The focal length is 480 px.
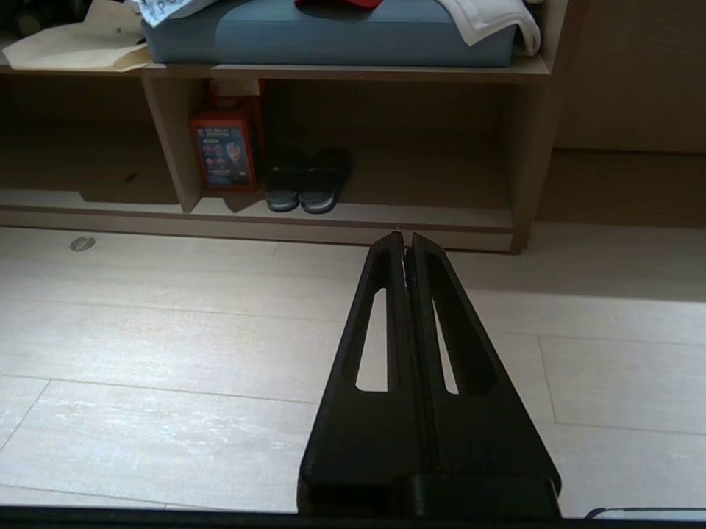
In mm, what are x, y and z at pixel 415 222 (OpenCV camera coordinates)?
(146, -98, 1124)

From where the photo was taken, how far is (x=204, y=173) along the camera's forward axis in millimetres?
1233

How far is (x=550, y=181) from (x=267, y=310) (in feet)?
2.90

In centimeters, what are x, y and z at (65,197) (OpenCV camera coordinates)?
(-75.8, -17.7, 126.9)

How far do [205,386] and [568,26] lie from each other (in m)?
0.92

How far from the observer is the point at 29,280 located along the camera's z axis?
1.14 meters

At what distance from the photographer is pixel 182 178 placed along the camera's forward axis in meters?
1.14

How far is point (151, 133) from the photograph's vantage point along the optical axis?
4.986 ft

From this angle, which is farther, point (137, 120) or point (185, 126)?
point (137, 120)

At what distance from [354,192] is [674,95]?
0.97 metres

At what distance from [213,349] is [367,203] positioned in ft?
1.67

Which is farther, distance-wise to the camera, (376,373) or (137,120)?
(137,120)

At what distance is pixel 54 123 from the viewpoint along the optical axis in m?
1.60

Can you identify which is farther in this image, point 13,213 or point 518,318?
point 13,213

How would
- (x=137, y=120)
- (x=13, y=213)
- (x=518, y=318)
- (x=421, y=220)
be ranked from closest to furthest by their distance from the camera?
(x=518, y=318)
(x=421, y=220)
(x=13, y=213)
(x=137, y=120)

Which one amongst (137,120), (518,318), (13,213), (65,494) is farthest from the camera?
(137,120)

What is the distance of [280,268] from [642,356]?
78.9 cm

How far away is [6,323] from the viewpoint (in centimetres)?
103.7

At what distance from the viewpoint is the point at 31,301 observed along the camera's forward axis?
1.08m

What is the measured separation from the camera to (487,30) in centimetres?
84.7

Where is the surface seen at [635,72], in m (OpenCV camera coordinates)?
(0.798, -0.543, 1.329)

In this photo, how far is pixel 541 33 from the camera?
934mm

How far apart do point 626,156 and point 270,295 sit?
1181 millimetres
